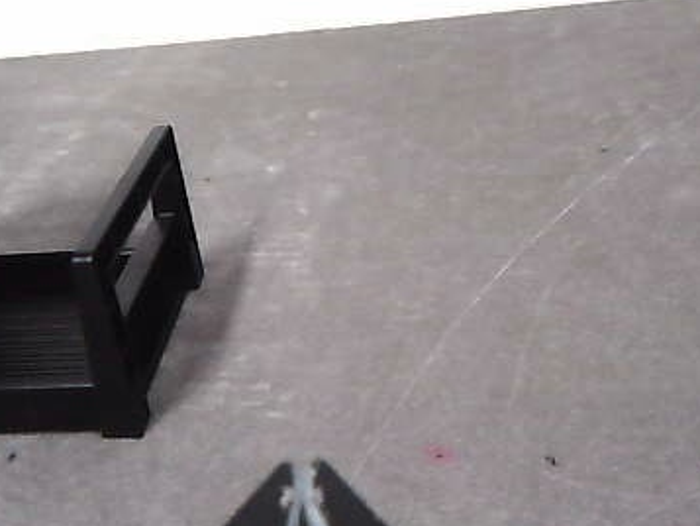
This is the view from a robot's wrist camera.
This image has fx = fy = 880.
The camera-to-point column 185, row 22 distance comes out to 77.8 cm.
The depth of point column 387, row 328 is 37.4 cm.
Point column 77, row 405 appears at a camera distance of 32.8 cm.
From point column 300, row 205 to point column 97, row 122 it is 22.1 cm.
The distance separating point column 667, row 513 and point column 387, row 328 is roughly 13.8 cm.
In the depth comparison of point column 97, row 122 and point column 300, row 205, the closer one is point column 300, row 205.
